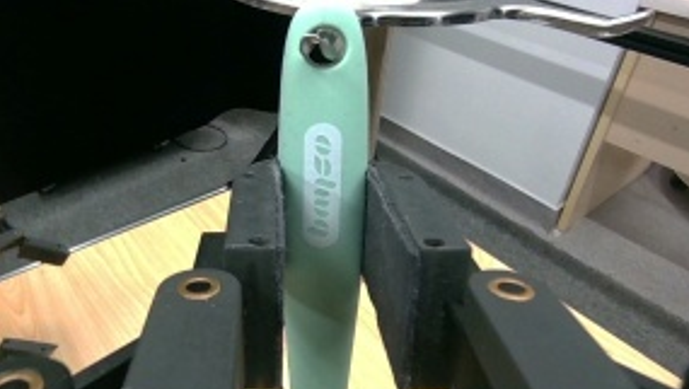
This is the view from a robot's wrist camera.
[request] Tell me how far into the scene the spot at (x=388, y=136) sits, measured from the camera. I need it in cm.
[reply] About 199.4cm.
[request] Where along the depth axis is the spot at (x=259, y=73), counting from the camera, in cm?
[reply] Around 196.1cm.
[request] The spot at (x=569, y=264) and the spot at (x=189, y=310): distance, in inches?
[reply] approx 65.5in
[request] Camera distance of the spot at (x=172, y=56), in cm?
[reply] Roughly 163.6cm from the viewpoint.
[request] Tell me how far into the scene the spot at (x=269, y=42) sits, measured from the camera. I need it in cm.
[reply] 191.5cm from the camera.
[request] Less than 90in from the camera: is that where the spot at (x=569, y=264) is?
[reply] Yes
